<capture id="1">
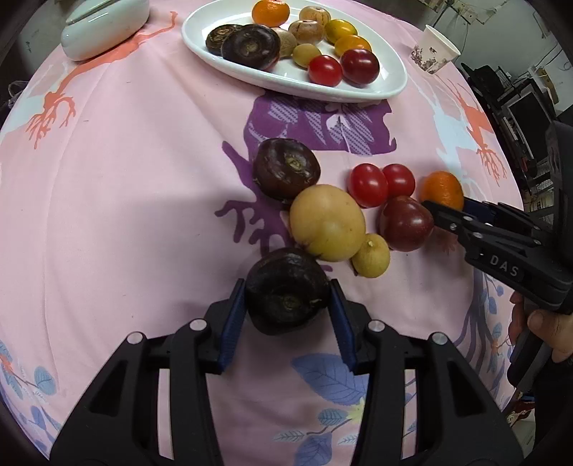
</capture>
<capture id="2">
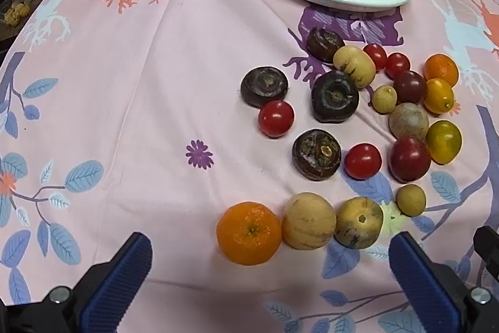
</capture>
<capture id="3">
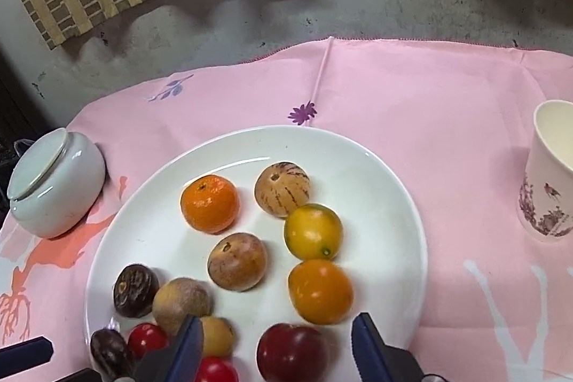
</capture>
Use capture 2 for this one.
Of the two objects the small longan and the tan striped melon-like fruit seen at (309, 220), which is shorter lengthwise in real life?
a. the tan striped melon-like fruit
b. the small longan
b
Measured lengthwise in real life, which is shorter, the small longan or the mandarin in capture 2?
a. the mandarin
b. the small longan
b
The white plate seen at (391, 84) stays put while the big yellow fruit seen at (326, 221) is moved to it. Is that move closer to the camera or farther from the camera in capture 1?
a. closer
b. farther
b
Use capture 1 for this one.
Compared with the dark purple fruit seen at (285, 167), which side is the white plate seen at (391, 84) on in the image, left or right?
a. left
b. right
b
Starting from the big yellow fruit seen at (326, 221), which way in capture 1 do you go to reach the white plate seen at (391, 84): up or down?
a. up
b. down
a
